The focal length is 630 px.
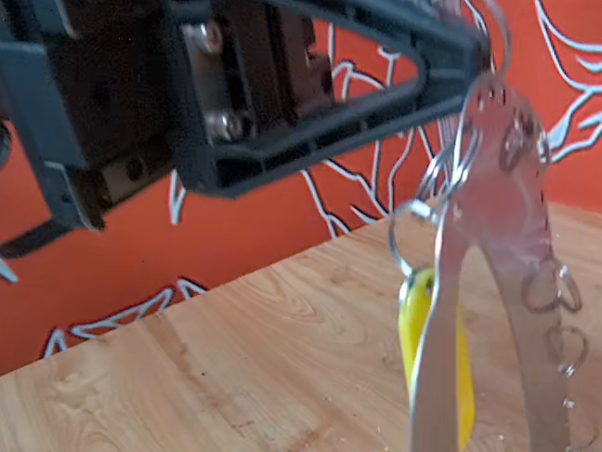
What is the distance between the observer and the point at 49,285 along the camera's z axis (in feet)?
2.367

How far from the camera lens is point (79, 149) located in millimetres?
162

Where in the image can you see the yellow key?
[417, 310]

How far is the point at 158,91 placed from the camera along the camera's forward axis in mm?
178

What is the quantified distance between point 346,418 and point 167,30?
13.22 inches

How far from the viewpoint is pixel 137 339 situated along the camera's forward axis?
668mm

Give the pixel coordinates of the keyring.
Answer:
(543, 367)

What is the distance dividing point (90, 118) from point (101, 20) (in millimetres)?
21

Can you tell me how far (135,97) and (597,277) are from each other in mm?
490

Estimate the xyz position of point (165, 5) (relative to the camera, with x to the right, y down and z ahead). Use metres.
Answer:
(-0.029, -0.047, 0.165)

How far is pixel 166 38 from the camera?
0.559ft

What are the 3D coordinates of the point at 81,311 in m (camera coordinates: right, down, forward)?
(-0.226, 0.091, 0.738)

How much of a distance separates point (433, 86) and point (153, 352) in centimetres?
52.6

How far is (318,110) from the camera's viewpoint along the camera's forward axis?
0.616 ft

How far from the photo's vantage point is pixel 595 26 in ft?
2.138

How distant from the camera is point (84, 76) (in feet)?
0.528
